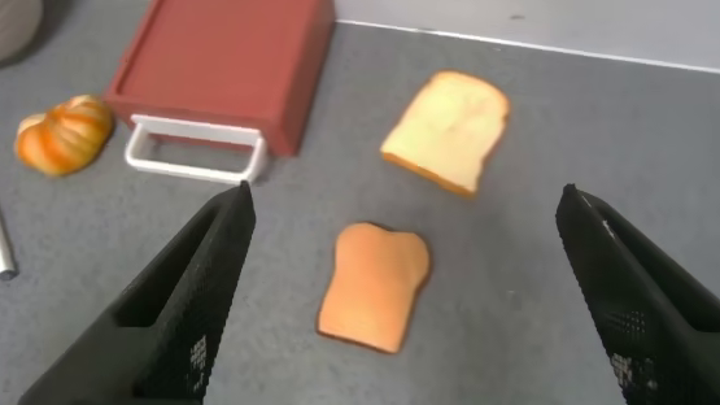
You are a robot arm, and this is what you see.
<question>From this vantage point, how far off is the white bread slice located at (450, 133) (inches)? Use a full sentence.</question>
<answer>Seen from the camera, the white bread slice located at (450, 133) lies at a depth of 17.9 in.</answer>
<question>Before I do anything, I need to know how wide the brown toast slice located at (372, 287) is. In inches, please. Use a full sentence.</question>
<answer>Edge to edge, the brown toast slice located at (372, 287) spans 3.3 in.</answer>
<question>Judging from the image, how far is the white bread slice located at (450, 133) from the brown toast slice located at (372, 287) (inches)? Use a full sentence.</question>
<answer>A string stretched from the white bread slice located at (450, 133) to the brown toast slice located at (372, 287) would measure 7.3 in.</answer>
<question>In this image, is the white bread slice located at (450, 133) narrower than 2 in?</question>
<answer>no</answer>
